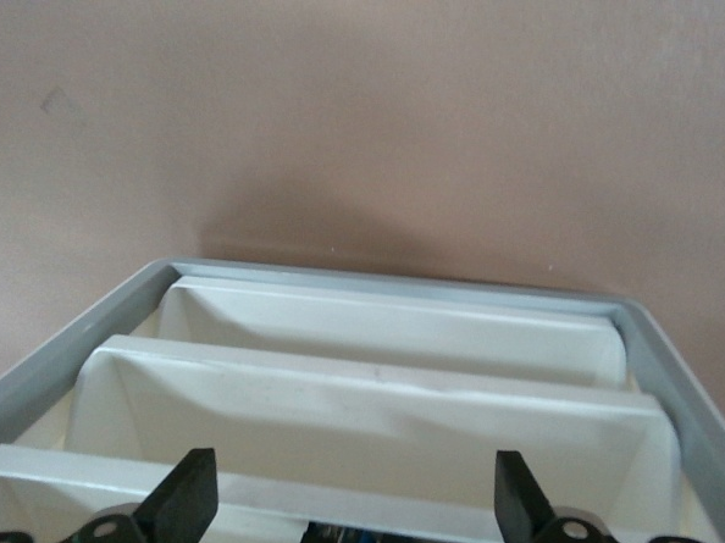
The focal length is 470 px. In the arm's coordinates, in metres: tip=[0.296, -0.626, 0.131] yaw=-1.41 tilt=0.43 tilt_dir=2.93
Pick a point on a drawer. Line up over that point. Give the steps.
Drawer: pixel (371, 409)
Where the gripper would land: (356, 476)
Offset right in the image ≈ -0.003 m
Offset up in the image ≈ -0.008 m, ignoring height (the point only appears above the landing spot because of the viewpoint)
Image right, in the arm's axes = (cos(yaw), sin(yaw)) = (cos(-1.41), sin(-1.41)) = (0.160, -0.987)
Image up, in the arm's axes = (-sin(yaw), cos(yaw)) = (0.987, 0.160)
Move = offset right * image right + offset up * image up = -0.003 * (0.160, -0.987) + (-0.008) * (0.987, 0.160) = (-0.008, 0.002) m
New position = tip + move = (0.296, -0.626) + (-0.008, 0.002) = (0.288, -0.624) m
Length of the move = sqrt((-0.008)^2 + 0.002^2) = 0.008 m
Lined up before the move (within 0.02 m)? 0.008 < 0.02, so yes
